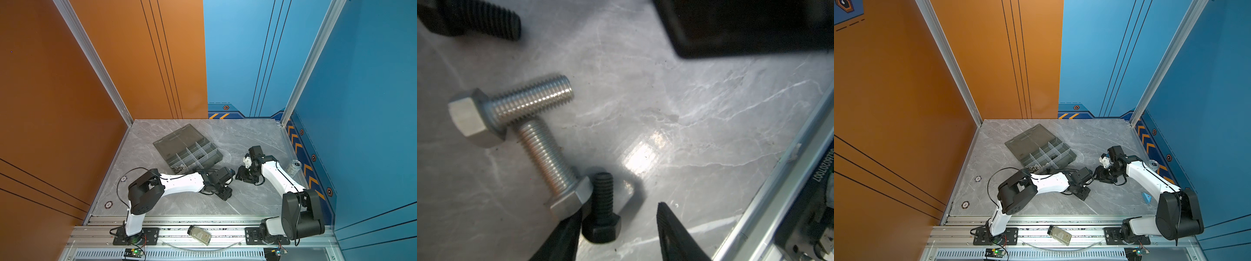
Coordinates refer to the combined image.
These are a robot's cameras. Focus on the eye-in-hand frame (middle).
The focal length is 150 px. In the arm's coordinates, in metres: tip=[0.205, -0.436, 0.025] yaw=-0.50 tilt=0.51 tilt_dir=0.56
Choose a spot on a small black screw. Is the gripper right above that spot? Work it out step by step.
Small black screw: at (602, 210)
Where the gripper would land: (619, 212)
Gap right in the picture ≈ -0.011 m
Gap up in the picture ≈ 0.005 m
Picture right, in the arm's axes = (cos(yaw), sin(yaw)) = (cos(-0.50), sin(-0.50)) = (0.878, -0.479)
Picture up, in the arm's axes = (-sin(yaw), cos(yaw)) = (0.479, 0.878)
Move = gap right × picture right + gap up × picture up = -0.011 × (0.878, -0.479) + 0.005 × (0.479, 0.878) = (-0.007, 0.010) m
Goal = tip + move = (0.205, -0.436) + (-0.007, 0.010) = (0.198, -0.426) m
Distance to move = √((-0.007)² + 0.010²) = 0.012 m
Lined up (within 0.02 m)? 0.012 < 0.02, so yes
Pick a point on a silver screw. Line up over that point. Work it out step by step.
Silver screw: at (550, 162)
Where the gripper would land: (619, 212)
Gap right in the picture ≈ -0.039 m
Gap up in the picture ≈ 0.033 m
Picture right, in the arm's axes = (cos(yaw), sin(yaw)) = (cos(-0.50), sin(-0.50)) = (0.878, -0.479)
Picture up, in the arm's axes = (-sin(yaw), cos(yaw)) = (0.479, 0.878)
Move = gap right × picture right + gap up × picture up = -0.039 × (0.878, -0.479) + 0.033 × (0.479, 0.878) = (-0.018, 0.048) m
Goal = tip + move = (0.205, -0.436) + (-0.018, 0.048) = (0.187, -0.388) m
Distance to move = √((-0.018)² + 0.048²) = 0.051 m
Lined up already (within 0.02 m)? 0.051 ≥ 0.02, so no
